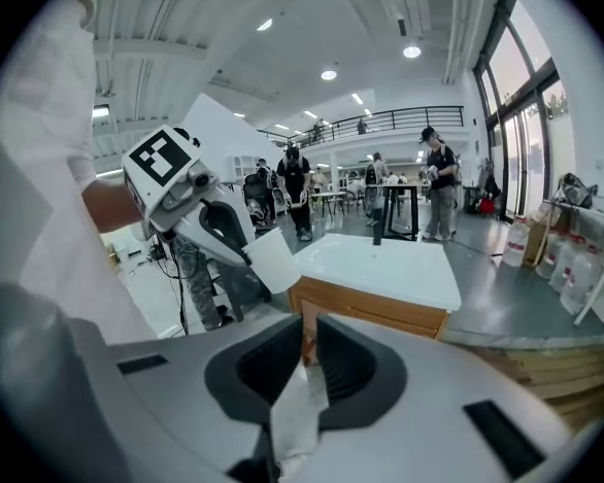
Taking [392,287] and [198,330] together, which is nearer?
[392,287]

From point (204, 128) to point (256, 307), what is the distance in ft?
12.894

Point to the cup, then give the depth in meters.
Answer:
[275,261], 0.211 meters

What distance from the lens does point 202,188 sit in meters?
0.176

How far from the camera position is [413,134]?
12.291 feet

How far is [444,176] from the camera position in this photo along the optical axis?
1.350 m

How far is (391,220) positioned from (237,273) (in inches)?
85.35

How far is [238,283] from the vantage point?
1.501 meters

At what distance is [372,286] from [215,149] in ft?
13.675

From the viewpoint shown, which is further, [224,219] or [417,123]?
[417,123]

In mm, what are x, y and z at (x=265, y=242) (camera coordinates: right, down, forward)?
(-49, 2, 206)

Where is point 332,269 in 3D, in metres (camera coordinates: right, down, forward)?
(0.109, 0.101, 0.552)

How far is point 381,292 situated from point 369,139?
6089 mm

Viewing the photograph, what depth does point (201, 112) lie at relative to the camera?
2.601m

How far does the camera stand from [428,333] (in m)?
0.323

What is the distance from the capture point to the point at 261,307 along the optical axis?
1.428 meters

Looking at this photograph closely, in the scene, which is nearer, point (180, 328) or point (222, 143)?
point (180, 328)

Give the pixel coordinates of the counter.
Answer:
(390, 272)

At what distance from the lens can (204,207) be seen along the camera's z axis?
183 mm
